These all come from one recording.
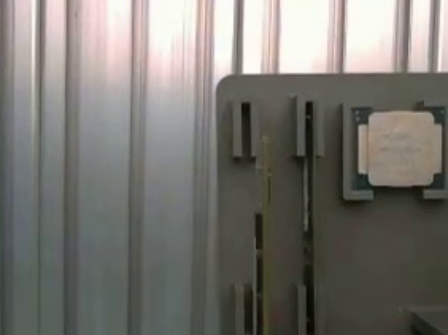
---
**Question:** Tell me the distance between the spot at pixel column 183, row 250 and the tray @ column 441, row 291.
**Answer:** 15.9 cm

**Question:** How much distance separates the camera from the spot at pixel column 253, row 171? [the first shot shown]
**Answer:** 37.3 cm

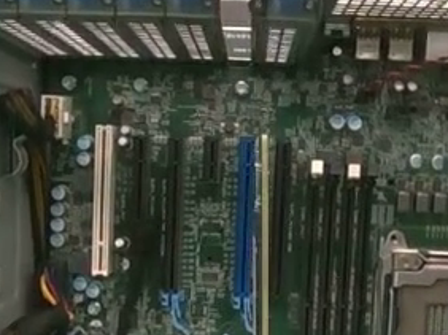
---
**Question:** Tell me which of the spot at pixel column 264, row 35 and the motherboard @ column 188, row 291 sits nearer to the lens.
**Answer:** The spot at pixel column 264, row 35

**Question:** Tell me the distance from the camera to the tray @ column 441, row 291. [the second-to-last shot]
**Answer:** 37.3 cm

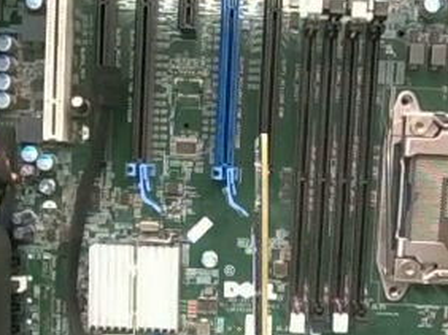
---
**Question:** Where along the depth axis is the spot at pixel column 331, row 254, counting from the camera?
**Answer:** 30.6 cm

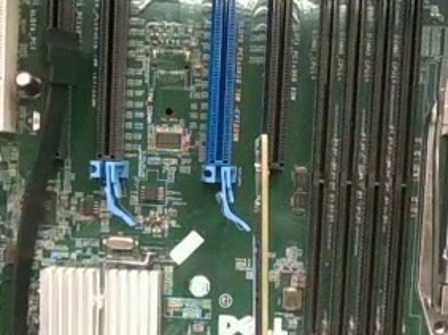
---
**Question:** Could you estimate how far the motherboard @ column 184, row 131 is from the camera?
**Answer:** 23.8 cm

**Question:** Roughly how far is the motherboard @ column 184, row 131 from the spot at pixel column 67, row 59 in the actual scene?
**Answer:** 5.0 cm

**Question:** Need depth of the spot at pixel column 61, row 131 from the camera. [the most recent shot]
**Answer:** 23.8 cm

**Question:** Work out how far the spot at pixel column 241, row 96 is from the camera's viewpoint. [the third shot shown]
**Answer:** 31.1 cm

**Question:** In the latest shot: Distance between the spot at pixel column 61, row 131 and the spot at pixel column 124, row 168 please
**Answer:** 2.9 cm

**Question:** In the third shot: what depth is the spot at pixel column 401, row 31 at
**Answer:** 30.9 cm

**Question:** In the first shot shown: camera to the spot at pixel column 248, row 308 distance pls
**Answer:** 36.3 cm

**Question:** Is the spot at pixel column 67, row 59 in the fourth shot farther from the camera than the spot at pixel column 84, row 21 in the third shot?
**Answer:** No

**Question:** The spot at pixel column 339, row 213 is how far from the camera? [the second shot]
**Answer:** 36.1 cm

